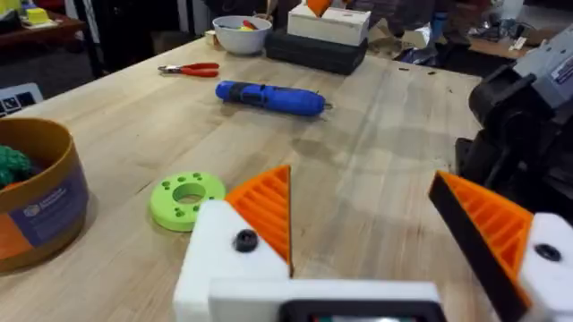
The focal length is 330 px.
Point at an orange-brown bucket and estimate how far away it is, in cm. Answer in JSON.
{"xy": [40, 193], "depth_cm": 28.2}
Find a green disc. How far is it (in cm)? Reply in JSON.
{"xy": [187, 199], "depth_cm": 40.2}
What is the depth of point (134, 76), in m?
0.703
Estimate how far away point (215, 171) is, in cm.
45.6
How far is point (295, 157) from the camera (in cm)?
49.6
